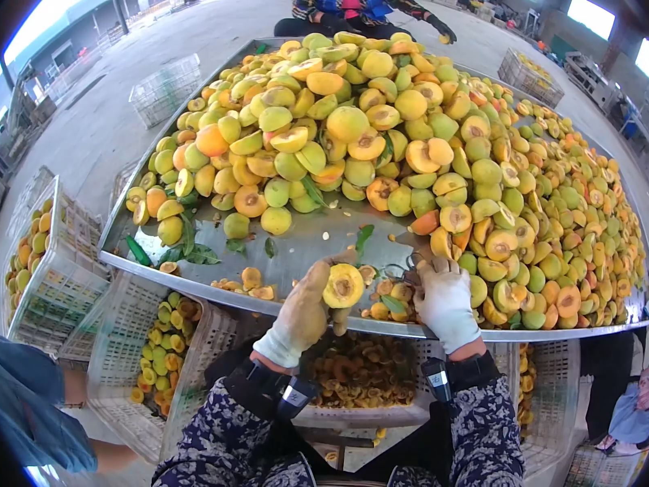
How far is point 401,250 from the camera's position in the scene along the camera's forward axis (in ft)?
1.49

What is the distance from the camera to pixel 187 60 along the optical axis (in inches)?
51.64

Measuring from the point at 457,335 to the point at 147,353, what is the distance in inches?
36.43

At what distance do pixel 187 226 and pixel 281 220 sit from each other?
205mm

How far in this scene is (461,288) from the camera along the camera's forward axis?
1.073 feet

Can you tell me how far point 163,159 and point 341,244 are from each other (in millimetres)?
470

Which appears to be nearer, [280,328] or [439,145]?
[280,328]

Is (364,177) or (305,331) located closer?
(305,331)

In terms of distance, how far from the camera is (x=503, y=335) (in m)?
0.35

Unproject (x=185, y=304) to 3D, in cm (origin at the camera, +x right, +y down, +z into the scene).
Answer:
(-47.8, 20.7, 73.7)

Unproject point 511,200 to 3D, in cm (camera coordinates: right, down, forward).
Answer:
(38.7, -9.1, 40.5)

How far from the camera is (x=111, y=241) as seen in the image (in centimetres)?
45.4

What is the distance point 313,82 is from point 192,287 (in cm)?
40.7

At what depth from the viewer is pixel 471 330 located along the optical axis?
287 millimetres

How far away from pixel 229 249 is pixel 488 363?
0.48m

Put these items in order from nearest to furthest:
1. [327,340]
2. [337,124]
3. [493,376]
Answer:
[493,376]
[337,124]
[327,340]

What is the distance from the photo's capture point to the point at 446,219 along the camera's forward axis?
15.98 inches

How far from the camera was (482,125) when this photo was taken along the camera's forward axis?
0.39m

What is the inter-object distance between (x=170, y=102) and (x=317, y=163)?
5.003ft

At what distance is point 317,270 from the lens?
0.939ft

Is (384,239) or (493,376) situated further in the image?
(384,239)

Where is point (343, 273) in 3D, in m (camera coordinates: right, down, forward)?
(0.023, 0.037, 0.308)

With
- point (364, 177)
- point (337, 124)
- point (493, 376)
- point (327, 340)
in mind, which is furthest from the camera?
point (327, 340)
